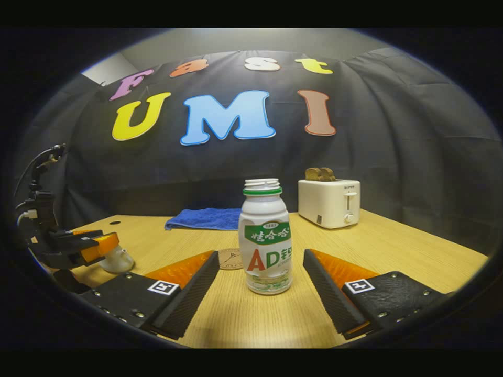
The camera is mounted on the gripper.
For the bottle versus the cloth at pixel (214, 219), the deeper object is the cloth.
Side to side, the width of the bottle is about 5.5 centimeters.
